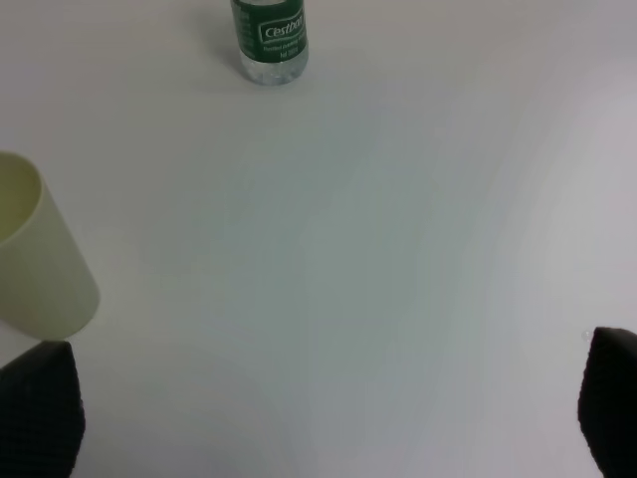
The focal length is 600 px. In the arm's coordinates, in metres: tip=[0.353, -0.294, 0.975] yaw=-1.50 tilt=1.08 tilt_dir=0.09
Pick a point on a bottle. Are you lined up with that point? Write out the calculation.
Bottle: pixel (271, 25)
Spot straight below the gripper: below the picture
Error right in the picture ≈ -0.043 m
Error up in the picture ≈ 0.377 m
Picture right, in the arm's axes = (cos(yaw), sin(yaw)) = (cos(-1.50), sin(-1.50)) = (0.071, -0.997)
Picture up, in the arm's axes = (-sin(yaw), cos(yaw)) = (0.997, 0.071)
Move = error right × picture right + error up × picture up = -0.043 × (0.071, -0.997) + 0.377 × (0.997, 0.071) = (0.373, 0.070) m
Goal = tip + move = (0.353, -0.294) + (0.373, 0.070) = (0.726, -0.224) m
Distance to move = √(0.373² + 0.070²) = 0.380 m
Lined up (within 0.02 m)? 0.380 ≥ 0.02, so no
